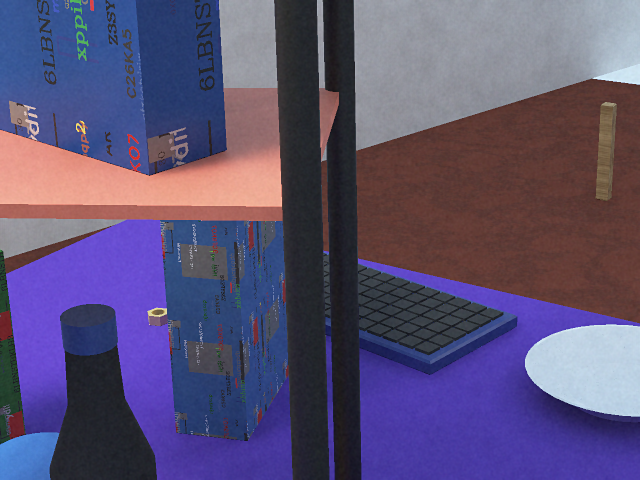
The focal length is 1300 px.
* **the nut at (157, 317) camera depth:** 1.25 m
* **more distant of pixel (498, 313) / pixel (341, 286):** pixel (498, 313)
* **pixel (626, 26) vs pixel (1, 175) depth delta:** 4.92 m
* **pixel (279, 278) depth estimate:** 1.10 m
